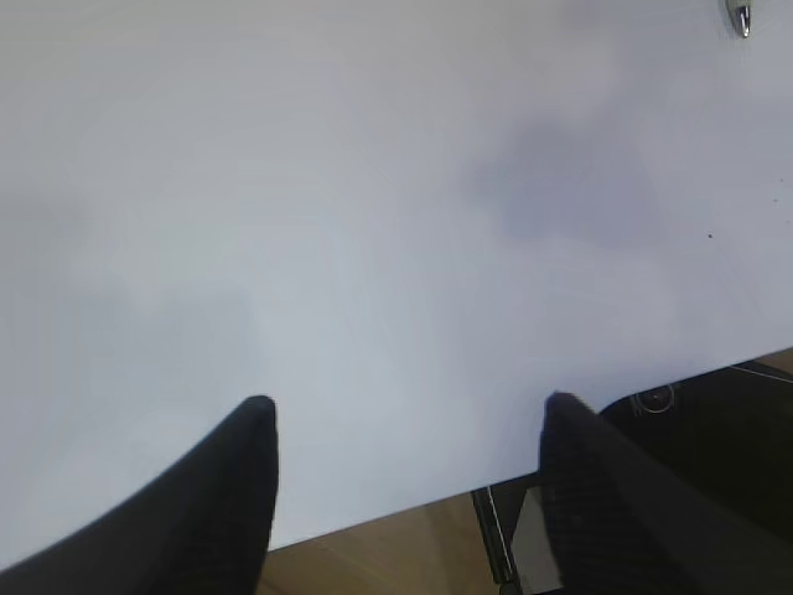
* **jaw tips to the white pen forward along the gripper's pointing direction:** 27.1 cm.
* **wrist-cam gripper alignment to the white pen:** Right by 18.9 cm, up by 8.0 cm.
